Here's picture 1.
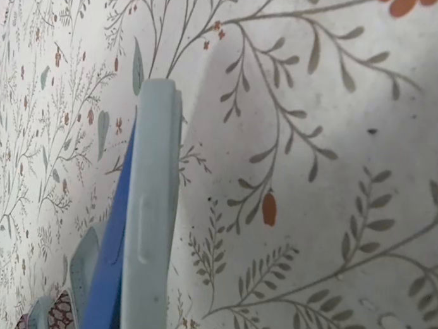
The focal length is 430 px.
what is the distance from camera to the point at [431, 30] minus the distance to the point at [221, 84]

-6.4 centimetres.

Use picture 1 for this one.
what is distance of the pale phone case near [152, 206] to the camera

10.6 centimetres.

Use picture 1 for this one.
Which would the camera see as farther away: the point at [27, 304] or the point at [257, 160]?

The point at [27, 304].

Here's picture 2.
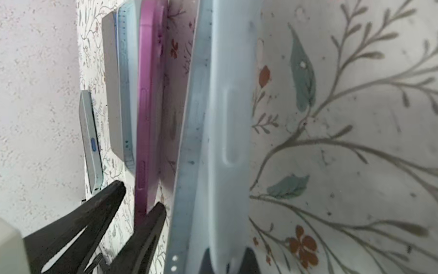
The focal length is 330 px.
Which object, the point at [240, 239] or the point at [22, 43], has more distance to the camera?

The point at [22, 43].

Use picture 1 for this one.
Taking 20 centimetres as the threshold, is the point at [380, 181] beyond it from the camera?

No.

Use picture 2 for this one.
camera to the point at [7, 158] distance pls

65.3 centimetres.

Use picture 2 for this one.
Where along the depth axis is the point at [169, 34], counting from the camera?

22.6 centimetres.

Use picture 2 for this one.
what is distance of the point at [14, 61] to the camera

62.8 centimetres.

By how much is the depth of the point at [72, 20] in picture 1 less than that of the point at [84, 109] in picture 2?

19.0 centimetres.

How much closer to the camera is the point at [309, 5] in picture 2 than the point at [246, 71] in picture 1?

5.6 centimetres.

